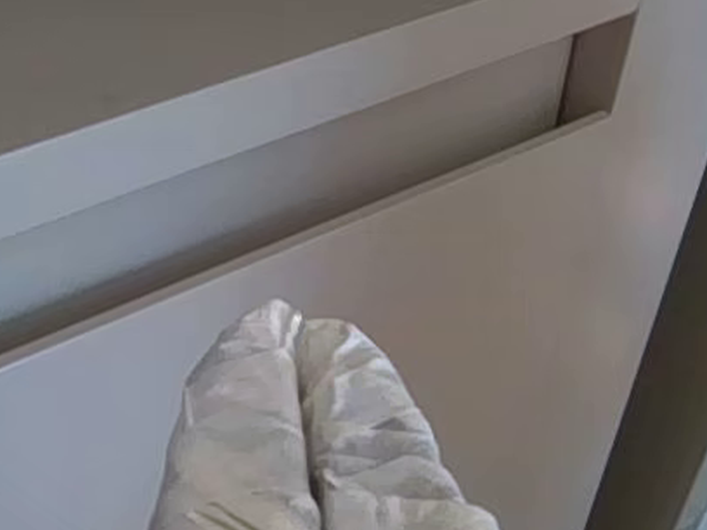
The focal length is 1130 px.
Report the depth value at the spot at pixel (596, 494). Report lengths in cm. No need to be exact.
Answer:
55 cm
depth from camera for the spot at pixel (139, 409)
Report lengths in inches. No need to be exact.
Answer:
10 in
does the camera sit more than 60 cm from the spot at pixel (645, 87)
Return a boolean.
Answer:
false
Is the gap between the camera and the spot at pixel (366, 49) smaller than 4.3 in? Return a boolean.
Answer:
false
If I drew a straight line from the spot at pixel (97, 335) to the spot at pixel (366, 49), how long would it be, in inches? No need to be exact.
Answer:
3 in
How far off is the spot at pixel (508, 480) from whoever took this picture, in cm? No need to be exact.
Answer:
43 cm
